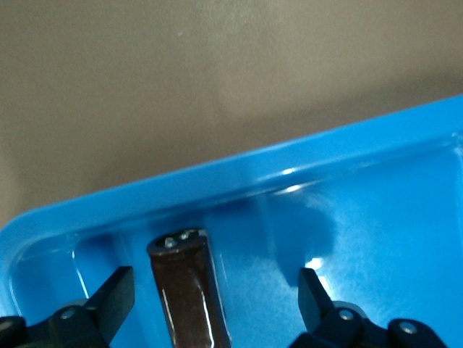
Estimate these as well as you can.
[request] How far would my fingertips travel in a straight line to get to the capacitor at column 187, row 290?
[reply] That's about 4.2 cm.
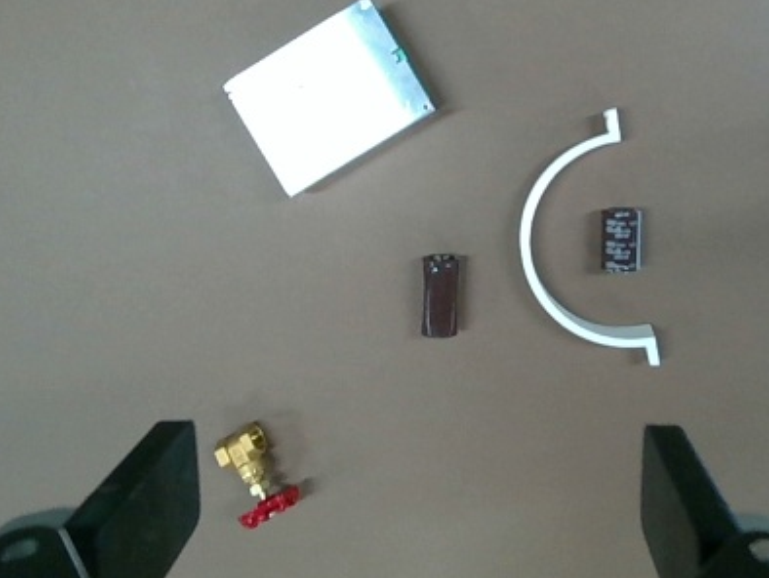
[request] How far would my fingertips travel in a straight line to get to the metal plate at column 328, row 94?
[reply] That's about 43.0 cm.
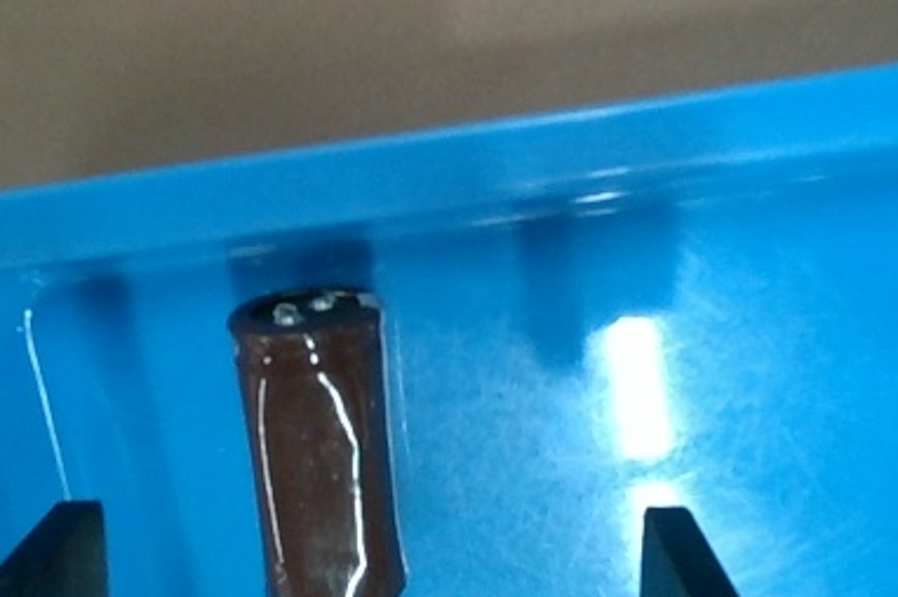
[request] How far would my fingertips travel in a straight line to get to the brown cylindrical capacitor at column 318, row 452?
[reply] That's about 2.1 cm.
